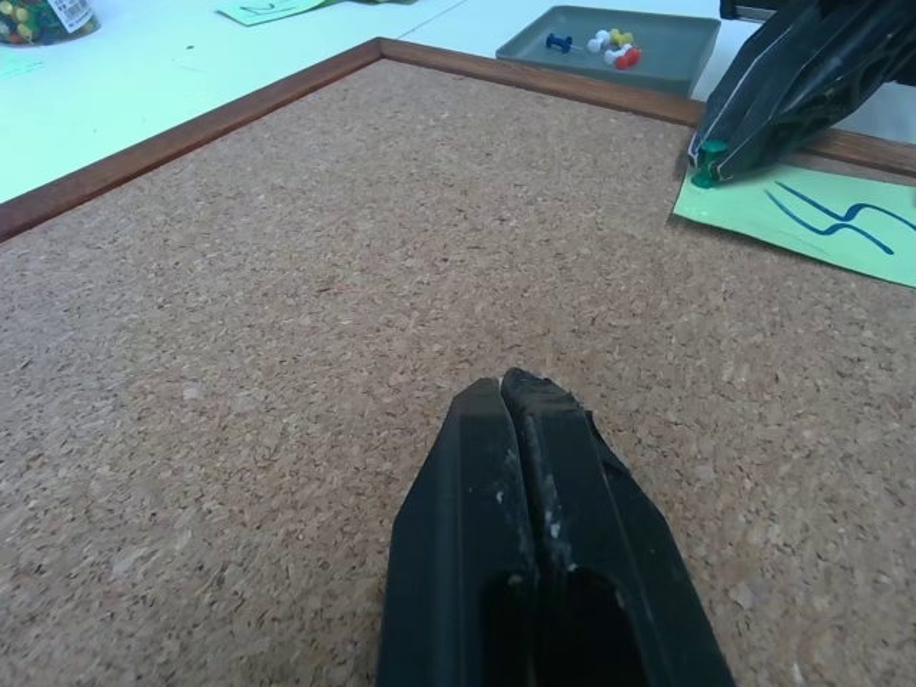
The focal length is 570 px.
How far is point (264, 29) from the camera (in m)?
0.33
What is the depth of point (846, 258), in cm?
14.0
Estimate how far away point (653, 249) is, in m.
0.14
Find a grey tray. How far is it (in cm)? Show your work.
Position in the image: (530, 40)
Opposite edges: (531, 24), (707, 60)
Size in the image = sqrt((707 - 531)**2 + (60 - 24)**2) = 180 px
True size ~ 9.1 cm
Distance from the camera = focal length * true size / size in the image = 570 * 9.1 / 180 = 28.8 cm
